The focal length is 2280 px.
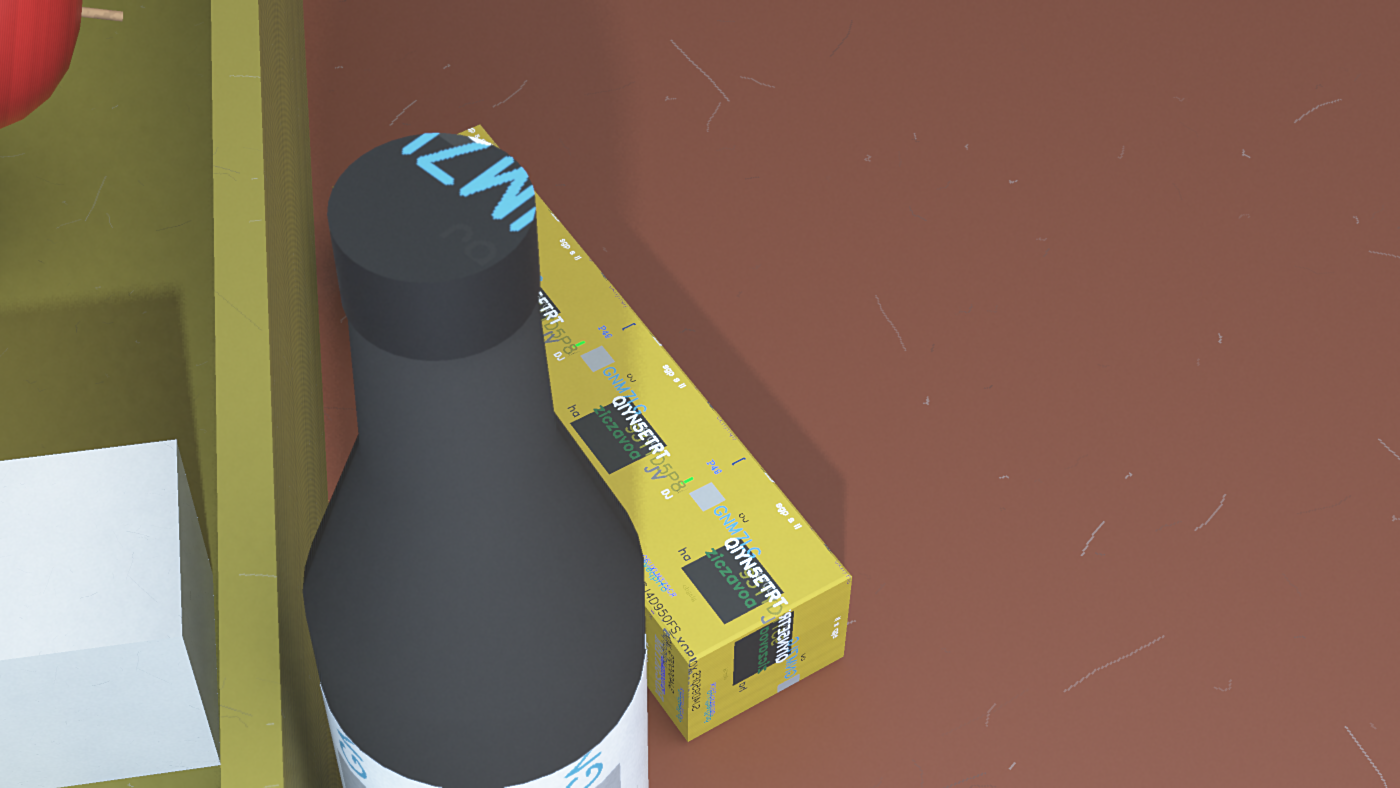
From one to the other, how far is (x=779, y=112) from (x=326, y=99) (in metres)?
0.13

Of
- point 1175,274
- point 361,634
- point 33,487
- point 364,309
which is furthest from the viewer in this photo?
point 1175,274

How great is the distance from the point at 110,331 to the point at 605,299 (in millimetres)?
139

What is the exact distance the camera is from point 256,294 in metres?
0.47

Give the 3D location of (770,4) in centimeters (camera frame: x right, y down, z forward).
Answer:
(2.2, -12.0, 70.6)

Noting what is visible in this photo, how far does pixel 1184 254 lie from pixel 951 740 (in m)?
0.17

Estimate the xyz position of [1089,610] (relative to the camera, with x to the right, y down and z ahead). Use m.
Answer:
(0.096, 0.053, 0.564)

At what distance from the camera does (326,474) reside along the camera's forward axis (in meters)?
0.59

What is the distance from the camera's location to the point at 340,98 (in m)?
0.68

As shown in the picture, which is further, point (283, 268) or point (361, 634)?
point (283, 268)

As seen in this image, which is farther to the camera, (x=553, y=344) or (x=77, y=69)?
(x=77, y=69)

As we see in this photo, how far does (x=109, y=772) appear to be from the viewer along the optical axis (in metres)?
0.53

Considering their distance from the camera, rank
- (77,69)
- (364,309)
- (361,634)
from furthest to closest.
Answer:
(77,69) > (361,634) > (364,309)

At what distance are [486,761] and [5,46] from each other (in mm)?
238

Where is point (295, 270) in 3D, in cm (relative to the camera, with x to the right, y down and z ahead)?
(-9.8, -3.0, 55.3)

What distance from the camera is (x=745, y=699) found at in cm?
54.0

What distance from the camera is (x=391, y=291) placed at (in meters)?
0.32

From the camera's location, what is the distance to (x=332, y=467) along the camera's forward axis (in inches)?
23.23

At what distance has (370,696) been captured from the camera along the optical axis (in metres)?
0.39

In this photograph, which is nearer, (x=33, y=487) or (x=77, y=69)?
(x=33, y=487)

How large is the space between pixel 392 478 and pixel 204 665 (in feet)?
0.60

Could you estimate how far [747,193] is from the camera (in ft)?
2.15

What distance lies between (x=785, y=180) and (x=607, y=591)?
0.29 metres
